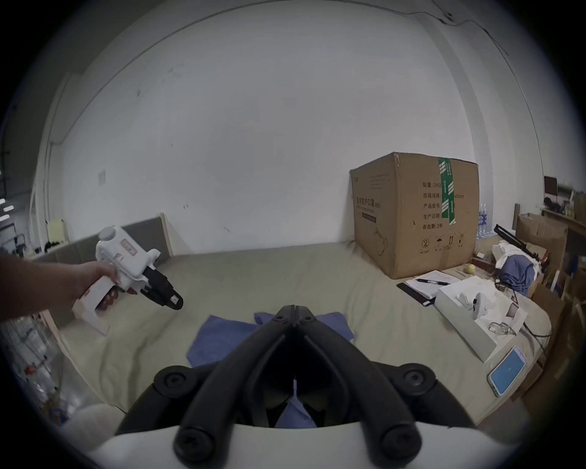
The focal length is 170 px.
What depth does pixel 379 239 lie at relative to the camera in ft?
2.424

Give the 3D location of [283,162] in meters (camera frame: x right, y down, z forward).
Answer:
(-0.059, -0.487, 1.106)

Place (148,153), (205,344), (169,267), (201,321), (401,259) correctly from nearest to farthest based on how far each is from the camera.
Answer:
(205,344) < (201,321) < (401,259) < (169,267) < (148,153)

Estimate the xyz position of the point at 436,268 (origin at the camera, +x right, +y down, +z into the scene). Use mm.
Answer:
(636, 148, 589)

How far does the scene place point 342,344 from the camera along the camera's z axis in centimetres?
6.6

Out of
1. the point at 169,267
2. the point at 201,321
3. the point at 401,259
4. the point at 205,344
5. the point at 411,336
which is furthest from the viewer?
the point at 169,267

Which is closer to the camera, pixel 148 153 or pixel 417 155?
pixel 417 155

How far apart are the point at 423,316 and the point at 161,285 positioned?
68.0 cm

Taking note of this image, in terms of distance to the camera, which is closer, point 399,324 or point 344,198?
point 399,324

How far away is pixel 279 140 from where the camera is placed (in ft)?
3.512

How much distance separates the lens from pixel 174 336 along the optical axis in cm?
38.4

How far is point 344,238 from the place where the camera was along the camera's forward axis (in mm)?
1209

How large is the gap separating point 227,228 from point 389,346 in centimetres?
120.0

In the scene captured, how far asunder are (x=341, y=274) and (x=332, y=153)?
807 mm

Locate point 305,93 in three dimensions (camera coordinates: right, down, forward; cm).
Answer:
(9.0, -101.2, 97.3)

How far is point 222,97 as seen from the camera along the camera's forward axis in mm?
992

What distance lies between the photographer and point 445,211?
0.531 m

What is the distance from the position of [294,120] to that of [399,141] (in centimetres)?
79.5

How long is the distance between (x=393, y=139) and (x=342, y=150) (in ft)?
1.412

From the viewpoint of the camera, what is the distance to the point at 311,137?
1.055 metres

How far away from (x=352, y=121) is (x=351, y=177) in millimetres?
415

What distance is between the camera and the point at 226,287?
698 mm

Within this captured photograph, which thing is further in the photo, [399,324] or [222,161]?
[222,161]
